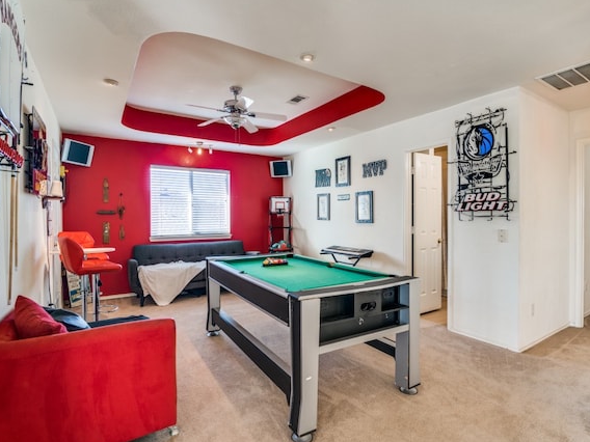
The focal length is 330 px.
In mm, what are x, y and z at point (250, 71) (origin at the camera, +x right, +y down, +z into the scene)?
(-449, -1528, 3387)

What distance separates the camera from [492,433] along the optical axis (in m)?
2.05

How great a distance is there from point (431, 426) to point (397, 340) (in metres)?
0.60

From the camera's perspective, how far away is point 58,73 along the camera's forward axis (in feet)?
9.53

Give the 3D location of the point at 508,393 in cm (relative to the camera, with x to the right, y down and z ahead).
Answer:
(159, 129, 249)

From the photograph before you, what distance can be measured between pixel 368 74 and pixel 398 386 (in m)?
2.59

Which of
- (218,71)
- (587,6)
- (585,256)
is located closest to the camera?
(587,6)

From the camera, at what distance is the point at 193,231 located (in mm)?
6130

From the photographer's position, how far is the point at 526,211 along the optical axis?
10.9ft

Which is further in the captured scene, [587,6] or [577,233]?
[577,233]

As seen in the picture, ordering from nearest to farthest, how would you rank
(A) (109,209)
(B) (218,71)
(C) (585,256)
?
1. (B) (218,71)
2. (C) (585,256)
3. (A) (109,209)

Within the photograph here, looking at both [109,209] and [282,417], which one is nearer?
[282,417]

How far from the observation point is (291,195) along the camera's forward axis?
6.74 m

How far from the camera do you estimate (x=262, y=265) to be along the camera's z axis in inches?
138

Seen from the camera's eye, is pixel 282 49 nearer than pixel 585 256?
Yes

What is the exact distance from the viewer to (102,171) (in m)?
5.28

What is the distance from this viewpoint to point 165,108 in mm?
4668

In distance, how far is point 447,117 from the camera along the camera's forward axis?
382 cm

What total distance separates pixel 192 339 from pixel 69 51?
285 cm

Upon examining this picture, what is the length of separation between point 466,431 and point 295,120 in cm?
427

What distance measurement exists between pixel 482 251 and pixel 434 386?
5.31 feet

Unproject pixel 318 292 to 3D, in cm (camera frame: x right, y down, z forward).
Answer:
(15, 45, 211)

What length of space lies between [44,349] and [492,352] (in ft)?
11.8
